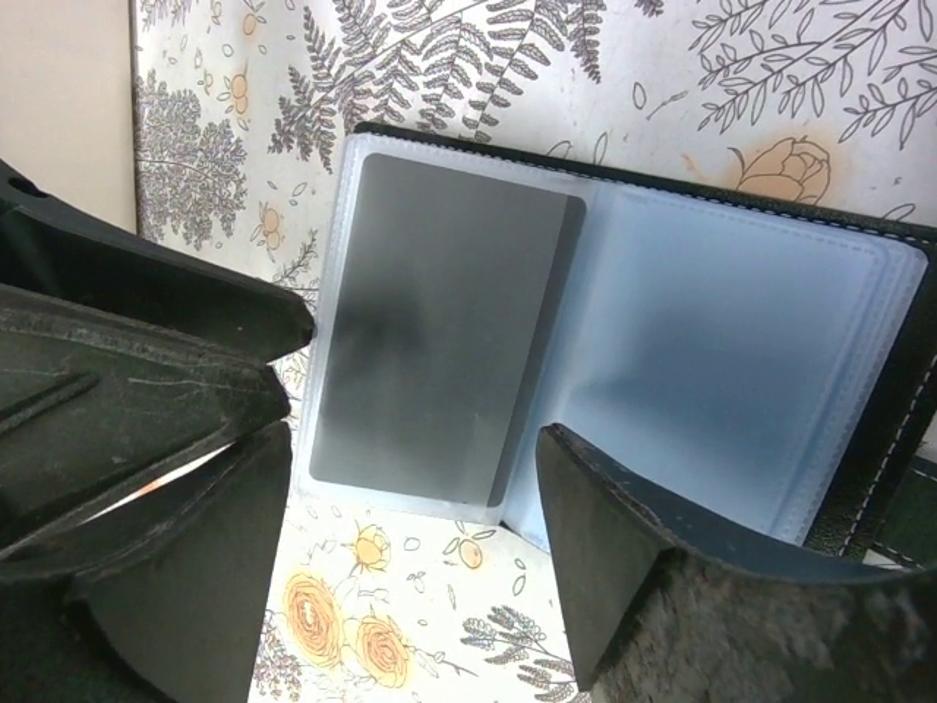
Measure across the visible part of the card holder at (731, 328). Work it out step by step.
True size ≈ 13.4 cm
Edge pixels: (320, 307), (925, 421)
Apparent size = sqrt((925 - 320)^2 + (421 - 307)^2) = 616 px
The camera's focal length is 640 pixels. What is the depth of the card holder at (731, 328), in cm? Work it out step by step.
Depth = focal length * true size / apparent size = 640 * 13.4 / 616 = 13.9 cm
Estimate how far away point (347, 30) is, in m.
0.216
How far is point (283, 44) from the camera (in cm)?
24.0
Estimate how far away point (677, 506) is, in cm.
9.3
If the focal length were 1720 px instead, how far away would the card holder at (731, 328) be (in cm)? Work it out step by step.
Depth = focal length * true size / apparent size = 1720 * 13.4 / 616 = 37.4 cm
